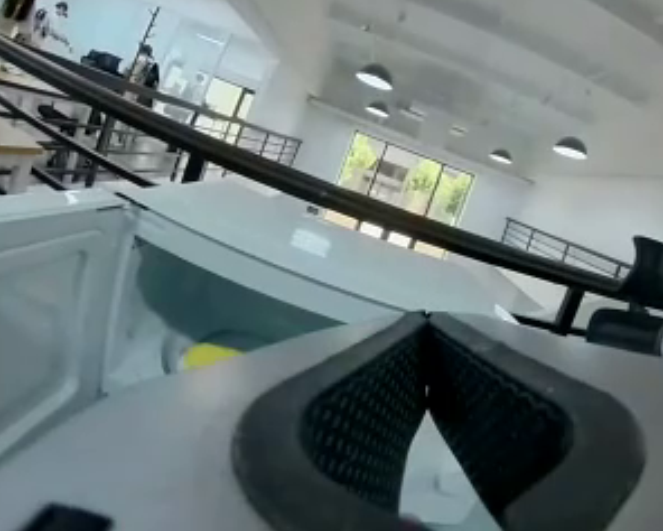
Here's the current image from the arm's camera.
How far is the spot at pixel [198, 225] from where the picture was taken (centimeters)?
33
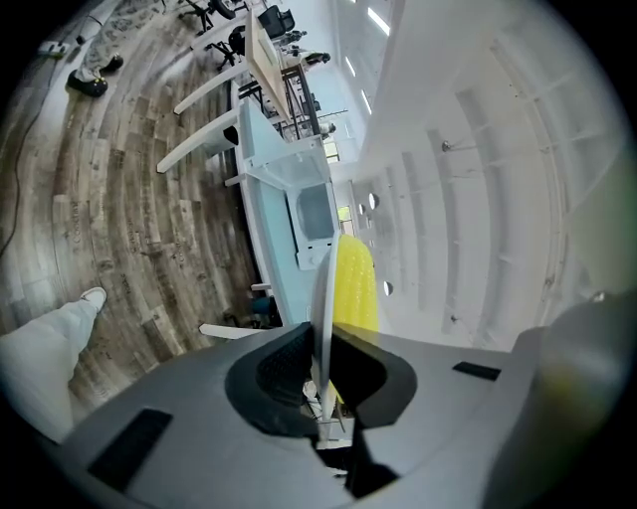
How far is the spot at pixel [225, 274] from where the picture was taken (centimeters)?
117
